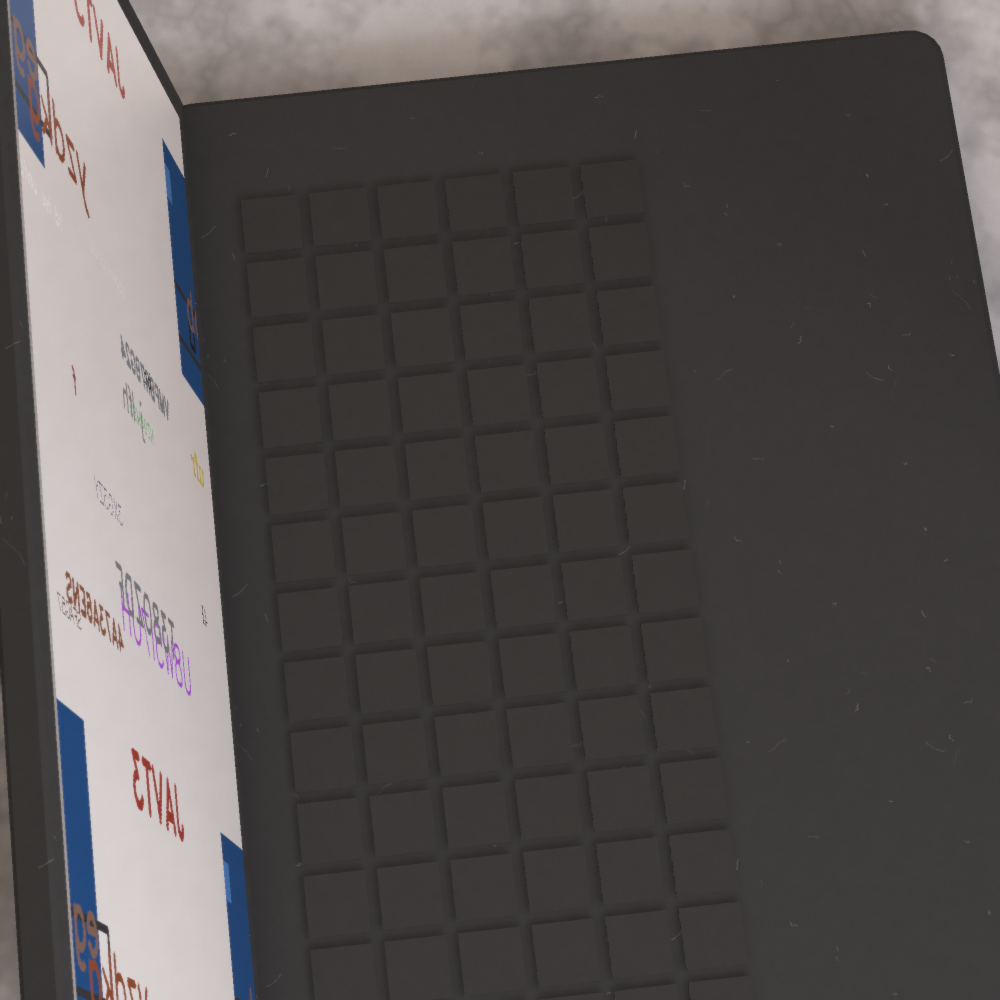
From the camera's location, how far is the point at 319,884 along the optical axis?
0.711 meters

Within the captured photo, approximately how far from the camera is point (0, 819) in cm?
72.9

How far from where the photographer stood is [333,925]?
0.708m

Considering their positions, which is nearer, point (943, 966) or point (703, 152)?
point (943, 966)

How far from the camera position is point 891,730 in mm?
725

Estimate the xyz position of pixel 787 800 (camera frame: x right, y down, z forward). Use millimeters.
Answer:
(75, 78, 719)

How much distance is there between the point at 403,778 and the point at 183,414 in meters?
0.110

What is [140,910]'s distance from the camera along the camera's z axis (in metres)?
0.580

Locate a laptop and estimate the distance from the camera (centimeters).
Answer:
[497,529], 74.0 centimeters

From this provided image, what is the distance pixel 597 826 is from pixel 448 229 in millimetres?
172

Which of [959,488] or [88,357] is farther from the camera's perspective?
[959,488]

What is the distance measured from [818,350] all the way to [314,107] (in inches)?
6.19

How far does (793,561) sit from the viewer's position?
73.8 cm

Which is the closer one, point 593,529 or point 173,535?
point 173,535

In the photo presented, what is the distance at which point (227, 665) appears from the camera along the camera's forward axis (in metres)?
0.725

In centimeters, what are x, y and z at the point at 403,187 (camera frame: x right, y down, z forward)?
(-2.7, -8.7, 76.9)

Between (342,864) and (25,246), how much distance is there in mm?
219

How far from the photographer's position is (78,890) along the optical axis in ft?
1.735
